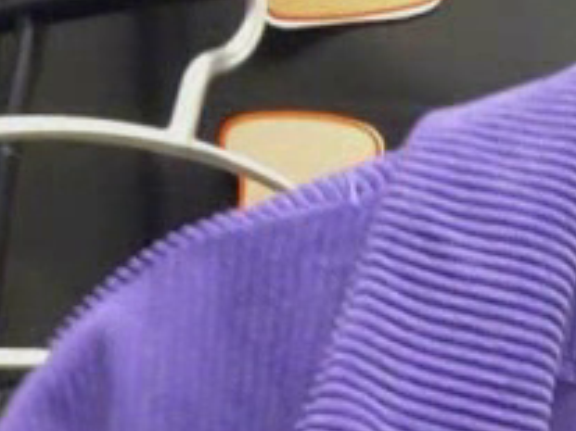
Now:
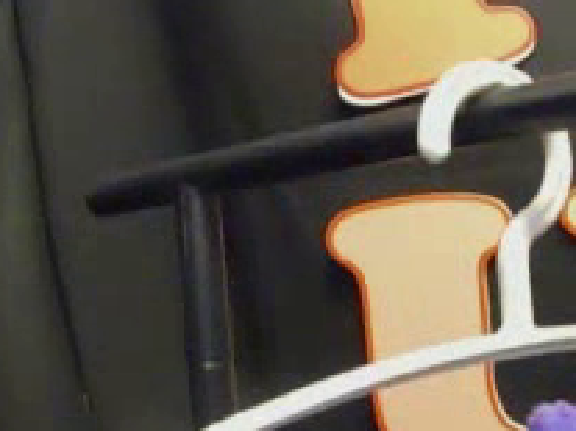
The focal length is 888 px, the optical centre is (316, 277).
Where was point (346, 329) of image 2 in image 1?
hidden
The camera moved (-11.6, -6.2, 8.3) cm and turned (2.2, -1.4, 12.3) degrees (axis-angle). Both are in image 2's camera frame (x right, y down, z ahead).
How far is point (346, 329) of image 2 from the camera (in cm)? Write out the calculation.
Match in image 1: hidden, so can't triangulate
Depth by eye ≈ 82.0 cm
